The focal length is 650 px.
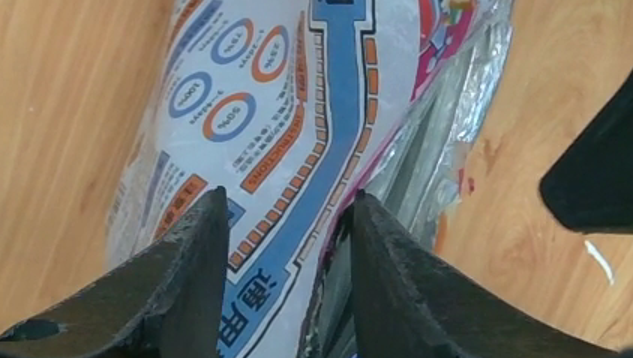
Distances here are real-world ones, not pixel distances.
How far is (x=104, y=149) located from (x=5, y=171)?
7.1 cm

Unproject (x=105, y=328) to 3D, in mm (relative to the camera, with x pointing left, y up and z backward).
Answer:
(24, -17, -74)

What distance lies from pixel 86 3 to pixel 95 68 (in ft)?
0.144

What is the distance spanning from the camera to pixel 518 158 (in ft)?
1.406

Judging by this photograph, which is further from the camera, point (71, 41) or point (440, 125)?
point (71, 41)

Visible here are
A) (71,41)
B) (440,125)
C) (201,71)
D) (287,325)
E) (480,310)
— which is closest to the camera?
(480,310)

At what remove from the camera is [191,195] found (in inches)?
9.40

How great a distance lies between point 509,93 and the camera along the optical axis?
1.391 feet

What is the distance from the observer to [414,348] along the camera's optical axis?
3.00 inches

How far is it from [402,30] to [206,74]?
12.9 centimetres

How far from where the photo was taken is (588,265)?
1.425 feet

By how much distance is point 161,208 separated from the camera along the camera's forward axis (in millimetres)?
248

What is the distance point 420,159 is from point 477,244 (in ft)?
0.991

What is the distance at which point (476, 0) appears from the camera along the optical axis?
0.483ft

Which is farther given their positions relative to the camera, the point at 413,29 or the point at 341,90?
the point at 341,90

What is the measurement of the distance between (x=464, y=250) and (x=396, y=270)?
0.348 metres

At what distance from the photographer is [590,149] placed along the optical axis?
0.132 metres

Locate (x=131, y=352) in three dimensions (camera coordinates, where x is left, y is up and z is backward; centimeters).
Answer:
(1.9, -1.8, -6.7)

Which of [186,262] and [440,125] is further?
[440,125]

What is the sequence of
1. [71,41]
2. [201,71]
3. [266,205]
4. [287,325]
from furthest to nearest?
[71,41] > [201,71] > [266,205] > [287,325]

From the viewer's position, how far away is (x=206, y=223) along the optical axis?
0.391ft

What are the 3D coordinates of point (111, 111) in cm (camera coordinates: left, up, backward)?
(13.9, 4.6, -43.1)

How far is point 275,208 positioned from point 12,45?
1.037 feet
